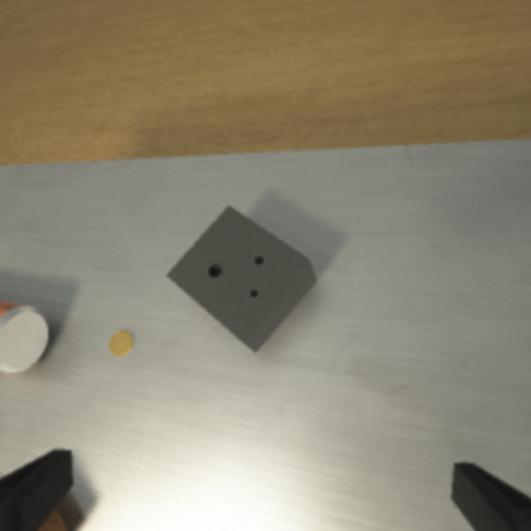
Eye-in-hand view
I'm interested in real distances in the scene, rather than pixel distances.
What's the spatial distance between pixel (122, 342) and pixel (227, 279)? 109 mm.
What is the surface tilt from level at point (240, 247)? 0°.
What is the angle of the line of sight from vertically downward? 29°.
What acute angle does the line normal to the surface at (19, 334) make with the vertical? 90°.
